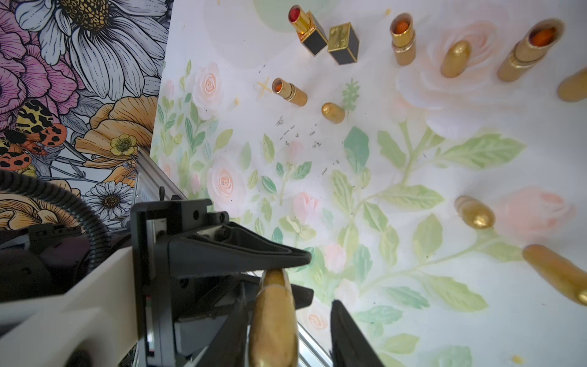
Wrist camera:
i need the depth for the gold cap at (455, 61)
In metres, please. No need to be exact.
0.18 metres.
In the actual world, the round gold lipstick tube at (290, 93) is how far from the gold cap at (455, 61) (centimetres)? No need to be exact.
16 centimetres.
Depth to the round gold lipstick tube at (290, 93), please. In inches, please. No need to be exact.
10 inches.
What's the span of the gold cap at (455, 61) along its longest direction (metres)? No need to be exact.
0.03 metres.
